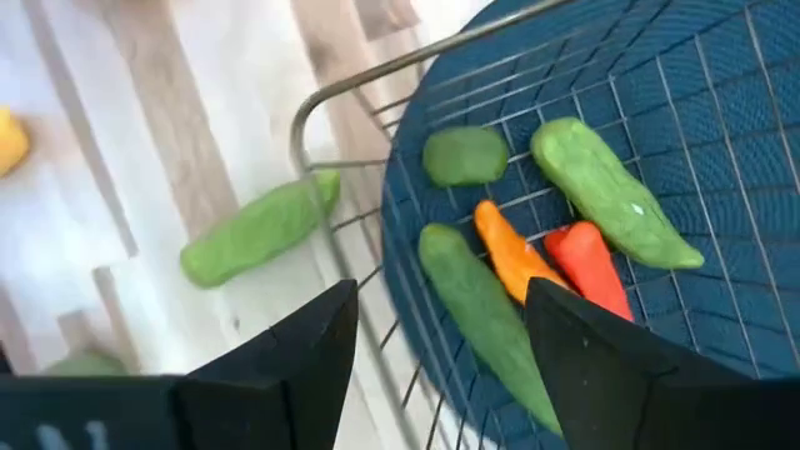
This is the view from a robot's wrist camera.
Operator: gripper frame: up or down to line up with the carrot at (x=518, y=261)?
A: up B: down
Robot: B
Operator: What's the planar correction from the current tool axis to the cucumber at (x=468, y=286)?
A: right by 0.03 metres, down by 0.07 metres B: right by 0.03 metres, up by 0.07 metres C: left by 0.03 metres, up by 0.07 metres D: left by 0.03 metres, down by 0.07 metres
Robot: A
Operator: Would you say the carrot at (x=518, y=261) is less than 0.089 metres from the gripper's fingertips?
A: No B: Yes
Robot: A
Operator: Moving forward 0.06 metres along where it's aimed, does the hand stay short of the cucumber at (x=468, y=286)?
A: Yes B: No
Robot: A
